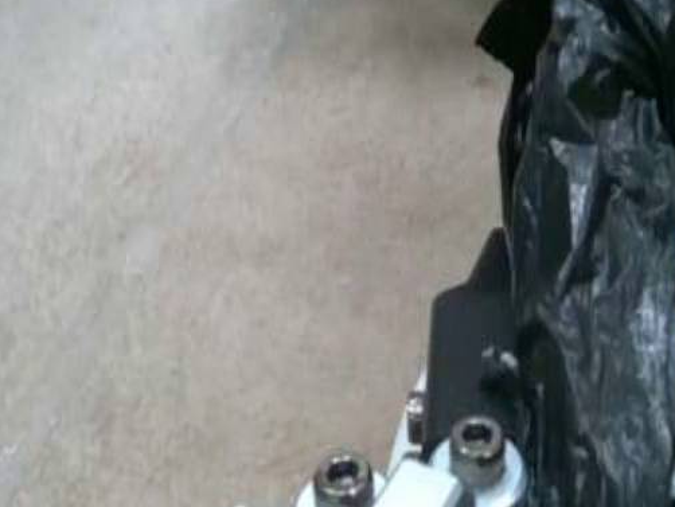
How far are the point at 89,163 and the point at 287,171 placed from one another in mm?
242

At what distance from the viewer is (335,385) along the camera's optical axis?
0.528 meters

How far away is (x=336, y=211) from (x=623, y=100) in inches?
20.15

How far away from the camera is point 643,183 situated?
0.355 ft

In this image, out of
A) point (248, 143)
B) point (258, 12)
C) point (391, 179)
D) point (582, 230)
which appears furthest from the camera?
point (258, 12)

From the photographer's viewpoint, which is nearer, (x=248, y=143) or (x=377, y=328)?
(x=377, y=328)

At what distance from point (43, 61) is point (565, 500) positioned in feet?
3.089

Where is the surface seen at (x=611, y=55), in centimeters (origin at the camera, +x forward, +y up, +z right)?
(11.6, 2.8, 5.0)

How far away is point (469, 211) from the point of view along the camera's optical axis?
0.574 metres

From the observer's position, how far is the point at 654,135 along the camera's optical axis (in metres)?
0.112

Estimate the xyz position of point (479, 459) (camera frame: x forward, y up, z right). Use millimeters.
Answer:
(98, -24, 22)

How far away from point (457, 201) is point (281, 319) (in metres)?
0.173

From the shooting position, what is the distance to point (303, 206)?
64.0 cm

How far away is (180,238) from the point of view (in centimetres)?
66.8

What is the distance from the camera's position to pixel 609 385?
0.097m

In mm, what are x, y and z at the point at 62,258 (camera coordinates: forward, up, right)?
(706, -5, -270)

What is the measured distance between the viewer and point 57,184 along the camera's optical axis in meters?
0.770

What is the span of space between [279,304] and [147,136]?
0.274 metres

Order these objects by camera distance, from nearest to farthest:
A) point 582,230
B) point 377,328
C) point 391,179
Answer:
point 582,230, point 377,328, point 391,179

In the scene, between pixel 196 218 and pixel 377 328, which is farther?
pixel 196 218

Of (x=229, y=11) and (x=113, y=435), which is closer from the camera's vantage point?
(x=113, y=435)

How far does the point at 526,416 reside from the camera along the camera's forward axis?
10.3 centimetres

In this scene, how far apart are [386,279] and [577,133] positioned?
17.82 inches
